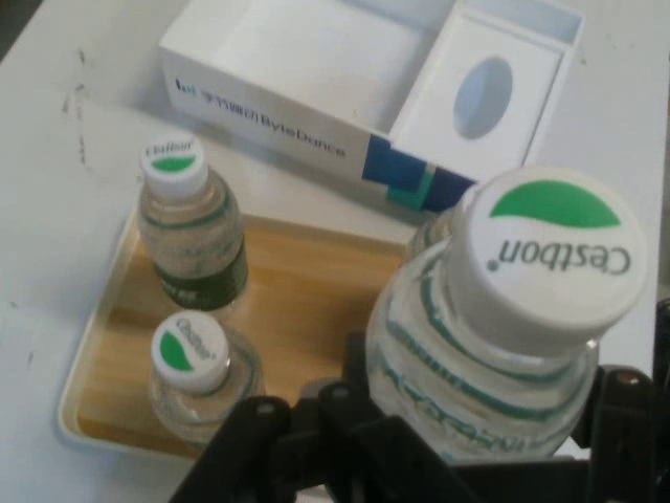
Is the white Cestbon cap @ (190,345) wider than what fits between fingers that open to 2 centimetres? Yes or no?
yes
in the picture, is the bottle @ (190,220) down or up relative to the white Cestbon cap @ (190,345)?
up
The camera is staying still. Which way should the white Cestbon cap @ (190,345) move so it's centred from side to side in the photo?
right
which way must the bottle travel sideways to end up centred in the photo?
right
